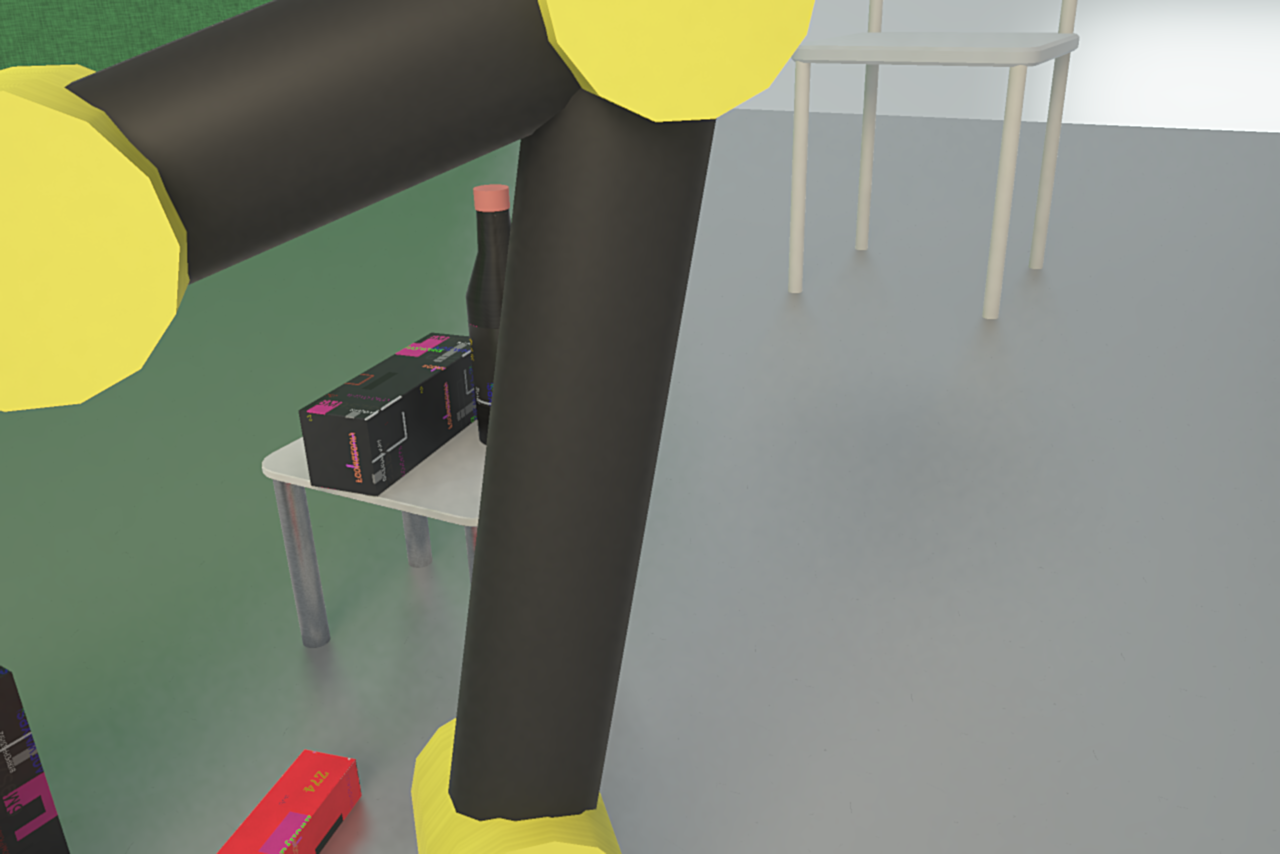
Tell me: the spot at (507, 541) or the spot at (297, 550), which is nearer the camera?
spot at (507, 541)

Tell me: the spot at (635, 458) or the box seen at (390, 416), which is nearer the camera?
spot at (635, 458)

Tell me: the spot at (277, 813) or the spot at (298, 583), which is nearer the camera?
spot at (277, 813)

Tell me: the spot at (347, 748) or the spot at (682, 477), which is nearer the camera?
spot at (347, 748)

